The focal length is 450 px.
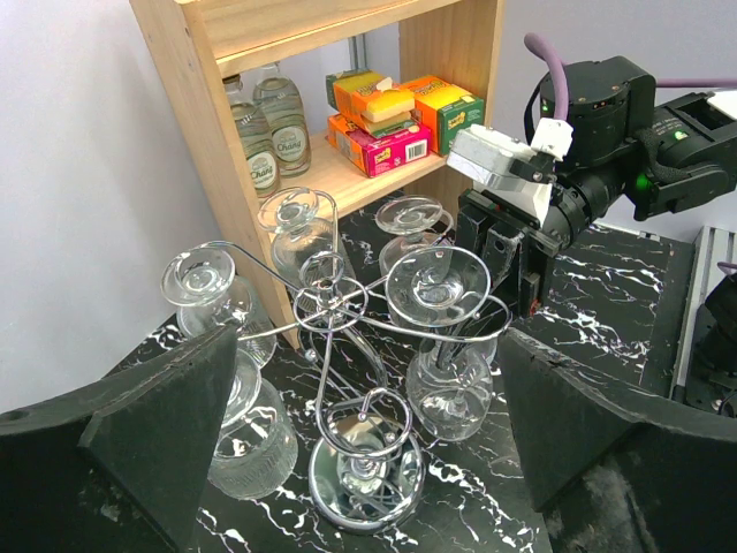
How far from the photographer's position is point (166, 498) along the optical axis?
98mm

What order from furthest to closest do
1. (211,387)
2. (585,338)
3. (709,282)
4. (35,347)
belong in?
(709,282) → (585,338) → (35,347) → (211,387)

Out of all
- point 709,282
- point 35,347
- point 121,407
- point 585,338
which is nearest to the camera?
point 121,407

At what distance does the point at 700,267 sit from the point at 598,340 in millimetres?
258

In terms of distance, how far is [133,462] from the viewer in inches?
3.31

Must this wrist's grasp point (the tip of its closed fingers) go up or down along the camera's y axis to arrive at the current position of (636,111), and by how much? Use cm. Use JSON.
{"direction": "up", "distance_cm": 13.6}

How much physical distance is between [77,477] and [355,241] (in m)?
0.815

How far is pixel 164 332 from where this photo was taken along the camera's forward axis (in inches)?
29.52

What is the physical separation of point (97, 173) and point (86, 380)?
315 millimetres

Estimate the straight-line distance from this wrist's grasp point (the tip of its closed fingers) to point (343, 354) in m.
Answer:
0.555

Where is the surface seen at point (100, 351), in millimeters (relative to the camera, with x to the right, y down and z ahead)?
(-410, 108, 678)

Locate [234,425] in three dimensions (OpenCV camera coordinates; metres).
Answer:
(-0.082, 0.088, 0.272)

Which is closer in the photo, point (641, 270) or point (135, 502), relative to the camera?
point (135, 502)

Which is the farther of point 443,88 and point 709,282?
point 709,282

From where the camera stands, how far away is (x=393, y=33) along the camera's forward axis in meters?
0.891

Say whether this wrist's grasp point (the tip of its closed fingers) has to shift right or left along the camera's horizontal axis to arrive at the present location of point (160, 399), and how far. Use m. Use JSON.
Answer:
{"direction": "left", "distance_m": 0.043}

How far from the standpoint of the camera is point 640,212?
1.153 ft

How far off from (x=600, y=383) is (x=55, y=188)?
638 mm

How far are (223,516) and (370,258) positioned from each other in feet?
1.564

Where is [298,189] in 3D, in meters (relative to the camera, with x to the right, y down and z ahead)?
(-0.071, -0.091, 0.446)

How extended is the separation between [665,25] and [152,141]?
2.507 ft

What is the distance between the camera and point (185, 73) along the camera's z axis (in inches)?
17.68

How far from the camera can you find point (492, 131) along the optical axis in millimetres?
278

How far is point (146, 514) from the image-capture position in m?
0.090

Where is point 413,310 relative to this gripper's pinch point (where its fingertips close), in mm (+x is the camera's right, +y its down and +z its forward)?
(31, 0, 148)

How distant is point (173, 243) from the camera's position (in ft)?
2.385

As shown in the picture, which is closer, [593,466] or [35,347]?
[593,466]
